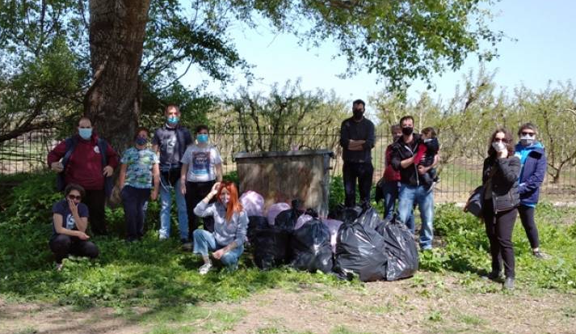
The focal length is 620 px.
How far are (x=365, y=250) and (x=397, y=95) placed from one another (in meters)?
5.40

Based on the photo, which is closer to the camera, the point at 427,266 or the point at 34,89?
the point at 427,266

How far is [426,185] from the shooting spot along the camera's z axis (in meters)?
7.89

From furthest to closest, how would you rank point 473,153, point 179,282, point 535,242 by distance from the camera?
point 473,153 → point 535,242 → point 179,282

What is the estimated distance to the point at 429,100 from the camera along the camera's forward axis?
712 inches

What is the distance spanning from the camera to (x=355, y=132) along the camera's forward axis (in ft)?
29.6

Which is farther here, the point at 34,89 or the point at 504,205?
the point at 34,89

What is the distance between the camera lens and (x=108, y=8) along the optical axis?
365 inches

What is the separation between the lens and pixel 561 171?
21.6 metres

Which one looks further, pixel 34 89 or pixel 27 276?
pixel 34 89

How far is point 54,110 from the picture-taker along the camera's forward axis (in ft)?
36.9

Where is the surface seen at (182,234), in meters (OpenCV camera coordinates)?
(-1.39, 0.89, 8.20)

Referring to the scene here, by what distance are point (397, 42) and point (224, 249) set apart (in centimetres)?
554

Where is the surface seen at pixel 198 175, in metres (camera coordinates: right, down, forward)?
(-1.14, 0.10, 7.85)

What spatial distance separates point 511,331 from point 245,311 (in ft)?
7.50

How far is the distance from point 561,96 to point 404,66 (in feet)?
38.9

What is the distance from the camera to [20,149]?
456 inches

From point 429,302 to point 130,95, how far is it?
19.3 ft

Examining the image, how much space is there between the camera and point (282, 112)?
48.7 feet

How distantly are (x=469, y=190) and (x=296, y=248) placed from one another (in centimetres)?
1181

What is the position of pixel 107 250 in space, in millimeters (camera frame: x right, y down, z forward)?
(-2183, 1004, 7472)

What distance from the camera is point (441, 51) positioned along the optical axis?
9887 millimetres

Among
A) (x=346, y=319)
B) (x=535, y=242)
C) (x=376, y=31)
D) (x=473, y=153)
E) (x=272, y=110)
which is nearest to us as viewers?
(x=346, y=319)
